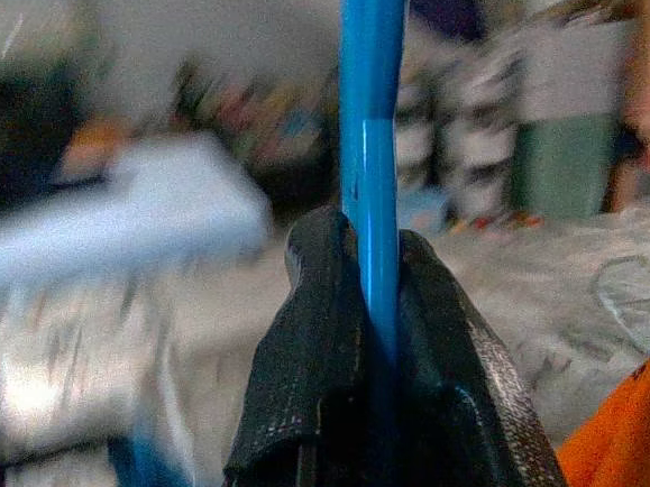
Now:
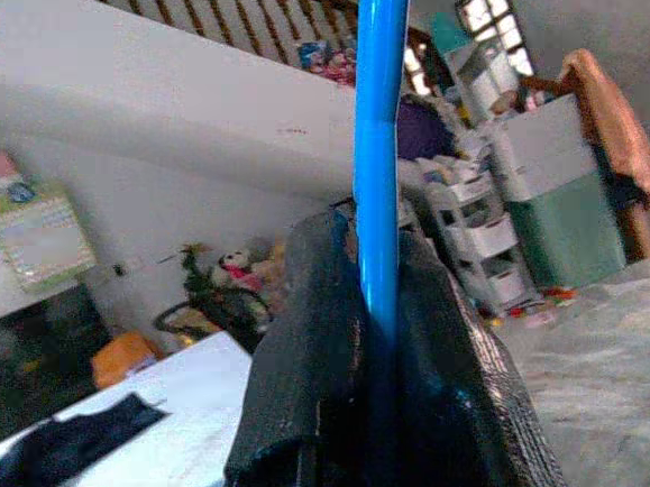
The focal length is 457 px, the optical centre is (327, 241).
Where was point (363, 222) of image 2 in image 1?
moved
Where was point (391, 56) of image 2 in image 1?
moved
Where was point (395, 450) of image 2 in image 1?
on the gripper
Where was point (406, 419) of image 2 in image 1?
on the gripper
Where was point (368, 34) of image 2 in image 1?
moved
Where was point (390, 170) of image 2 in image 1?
on the gripper
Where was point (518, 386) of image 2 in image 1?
on the gripper
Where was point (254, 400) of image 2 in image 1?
on the gripper
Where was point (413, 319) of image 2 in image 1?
on the gripper
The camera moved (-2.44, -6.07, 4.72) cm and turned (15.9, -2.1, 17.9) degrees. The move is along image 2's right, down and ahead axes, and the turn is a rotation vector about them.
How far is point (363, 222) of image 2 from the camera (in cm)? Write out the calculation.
Match in image 1: it moved, so can't triangulate
Estimated depth ≈ 7.5 cm
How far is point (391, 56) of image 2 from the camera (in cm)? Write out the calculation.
Match in image 1: it moved, so can't triangulate
Estimated depth ≈ 7.2 cm
